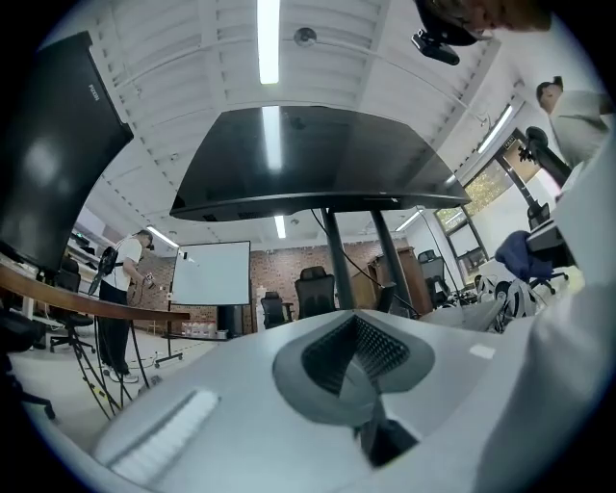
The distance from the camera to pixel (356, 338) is 8.4 centimeters.
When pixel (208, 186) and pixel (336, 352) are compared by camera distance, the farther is pixel (208, 186).
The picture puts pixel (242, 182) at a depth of 36.4 centimeters.
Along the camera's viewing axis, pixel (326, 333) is 7.1 centimeters out.
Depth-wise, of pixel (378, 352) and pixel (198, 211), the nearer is pixel (378, 352).
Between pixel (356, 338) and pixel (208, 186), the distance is 47.1 centimeters.
